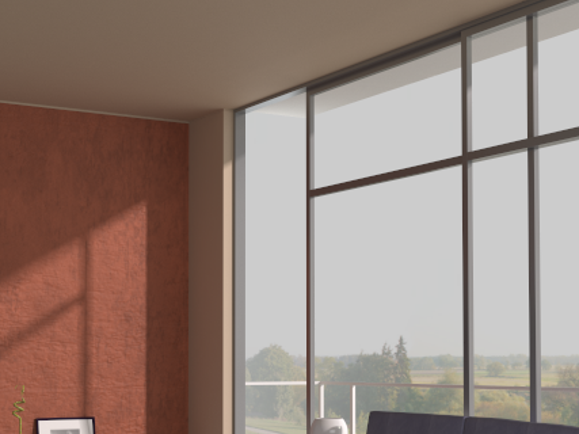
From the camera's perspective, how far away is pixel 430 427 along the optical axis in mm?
6312

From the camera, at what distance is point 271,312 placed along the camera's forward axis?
2607 centimetres

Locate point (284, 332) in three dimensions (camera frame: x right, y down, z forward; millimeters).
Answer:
(-117, 2516, 25972)

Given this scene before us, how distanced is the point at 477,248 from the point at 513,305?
1.41m

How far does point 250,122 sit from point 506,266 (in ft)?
20.9

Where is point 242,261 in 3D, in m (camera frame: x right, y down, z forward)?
(-0.36, 0.34, 9.12)

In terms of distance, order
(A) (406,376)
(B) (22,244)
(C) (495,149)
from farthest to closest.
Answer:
(A) (406,376)
(B) (22,244)
(C) (495,149)

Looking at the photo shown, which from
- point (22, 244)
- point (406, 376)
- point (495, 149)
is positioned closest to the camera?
point (495, 149)

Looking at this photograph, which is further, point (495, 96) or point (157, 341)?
point (495, 96)

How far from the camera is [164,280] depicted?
944 cm

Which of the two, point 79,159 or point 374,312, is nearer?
point 79,159

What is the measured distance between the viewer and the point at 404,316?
25653 mm

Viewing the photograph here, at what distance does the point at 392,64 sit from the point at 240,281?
230 cm

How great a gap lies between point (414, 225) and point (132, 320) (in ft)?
56.0

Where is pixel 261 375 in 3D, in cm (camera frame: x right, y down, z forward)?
(-62, 343, 2594)

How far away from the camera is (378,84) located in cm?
847

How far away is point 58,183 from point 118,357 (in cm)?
139

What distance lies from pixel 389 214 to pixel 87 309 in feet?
56.8

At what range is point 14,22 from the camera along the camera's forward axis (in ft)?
22.6

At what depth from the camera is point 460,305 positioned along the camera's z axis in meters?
25.5

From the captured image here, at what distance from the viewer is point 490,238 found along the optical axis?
84.0 feet

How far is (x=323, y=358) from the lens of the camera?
25.8 metres

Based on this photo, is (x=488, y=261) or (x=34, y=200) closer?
(x=34, y=200)
